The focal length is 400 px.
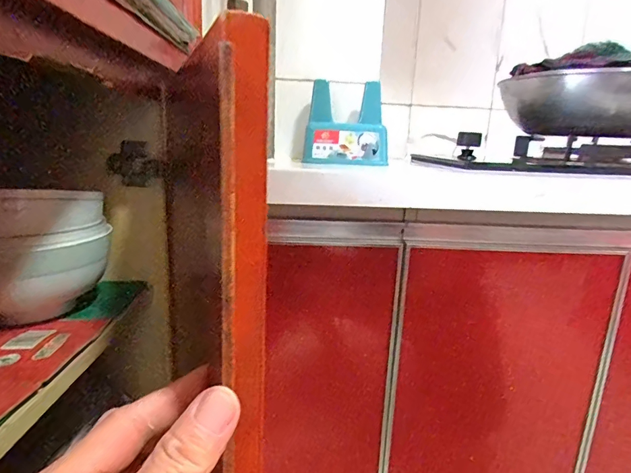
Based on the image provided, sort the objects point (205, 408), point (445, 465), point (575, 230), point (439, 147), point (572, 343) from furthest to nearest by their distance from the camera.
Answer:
point (439, 147), point (445, 465), point (572, 343), point (575, 230), point (205, 408)

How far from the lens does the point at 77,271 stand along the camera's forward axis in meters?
0.392

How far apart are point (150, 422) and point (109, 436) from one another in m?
0.019

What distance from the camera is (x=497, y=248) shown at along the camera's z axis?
598 mm

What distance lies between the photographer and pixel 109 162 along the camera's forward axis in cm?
45.3

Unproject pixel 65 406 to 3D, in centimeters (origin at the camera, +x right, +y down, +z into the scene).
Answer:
(-26.4, 18.0, 42.7)

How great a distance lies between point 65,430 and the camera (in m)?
0.419

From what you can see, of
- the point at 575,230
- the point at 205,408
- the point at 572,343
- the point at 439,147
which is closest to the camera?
the point at 205,408

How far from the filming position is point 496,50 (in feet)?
2.922

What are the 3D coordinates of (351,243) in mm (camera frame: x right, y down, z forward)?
(53, 10, 597)

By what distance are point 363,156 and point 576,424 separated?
2.234 feet

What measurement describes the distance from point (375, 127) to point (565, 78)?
295mm

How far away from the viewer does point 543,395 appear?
0.794m

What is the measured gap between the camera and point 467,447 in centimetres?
84.5

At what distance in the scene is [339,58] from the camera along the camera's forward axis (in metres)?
0.778

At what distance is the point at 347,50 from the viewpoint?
0.750 metres

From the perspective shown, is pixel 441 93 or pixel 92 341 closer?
pixel 92 341

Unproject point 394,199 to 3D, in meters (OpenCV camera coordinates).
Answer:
(0.175, -0.081, 0.891)

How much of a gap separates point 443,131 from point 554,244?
19.83 inches

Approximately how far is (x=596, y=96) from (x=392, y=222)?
0.358 metres

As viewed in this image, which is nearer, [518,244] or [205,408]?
[205,408]

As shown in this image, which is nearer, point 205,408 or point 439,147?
point 205,408

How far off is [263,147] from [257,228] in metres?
0.040
